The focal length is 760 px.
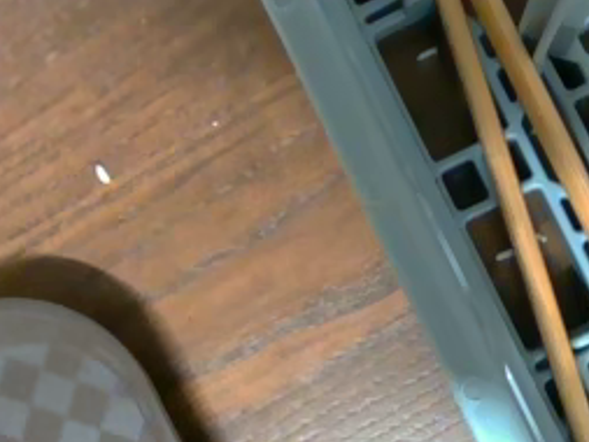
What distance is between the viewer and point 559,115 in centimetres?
20.6

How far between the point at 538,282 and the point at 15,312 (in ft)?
0.544

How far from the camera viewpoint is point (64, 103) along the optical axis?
261 millimetres

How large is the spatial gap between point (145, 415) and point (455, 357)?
0.465ft

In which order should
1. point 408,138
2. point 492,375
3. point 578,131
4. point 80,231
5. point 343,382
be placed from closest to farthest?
point 492,375 < point 408,138 < point 578,131 < point 343,382 < point 80,231

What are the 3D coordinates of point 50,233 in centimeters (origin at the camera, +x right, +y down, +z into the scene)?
(-7.9, 0.5, 26.1)

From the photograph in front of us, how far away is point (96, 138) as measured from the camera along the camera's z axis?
0.848ft

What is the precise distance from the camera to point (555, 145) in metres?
0.198

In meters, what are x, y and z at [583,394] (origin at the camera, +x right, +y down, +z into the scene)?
(0.078, 0.047, 0.195)

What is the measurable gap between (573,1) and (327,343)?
127mm

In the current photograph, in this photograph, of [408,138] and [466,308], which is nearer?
[466,308]

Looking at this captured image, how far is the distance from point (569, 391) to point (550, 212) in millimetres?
51

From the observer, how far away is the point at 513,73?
7.86 inches

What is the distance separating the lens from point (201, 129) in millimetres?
251

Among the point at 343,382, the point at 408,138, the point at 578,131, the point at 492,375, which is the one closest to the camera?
the point at 492,375

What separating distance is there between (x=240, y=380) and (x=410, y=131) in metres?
0.101

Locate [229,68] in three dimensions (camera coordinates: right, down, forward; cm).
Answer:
(-2.0, -4.9, 25.0)

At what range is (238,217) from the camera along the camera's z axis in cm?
24.7

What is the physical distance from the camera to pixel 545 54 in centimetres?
20.5

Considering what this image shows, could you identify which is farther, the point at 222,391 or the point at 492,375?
the point at 222,391

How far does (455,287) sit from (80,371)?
0.157m

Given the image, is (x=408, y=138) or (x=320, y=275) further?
(x=320, y=275)

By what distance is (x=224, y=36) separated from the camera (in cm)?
25.0
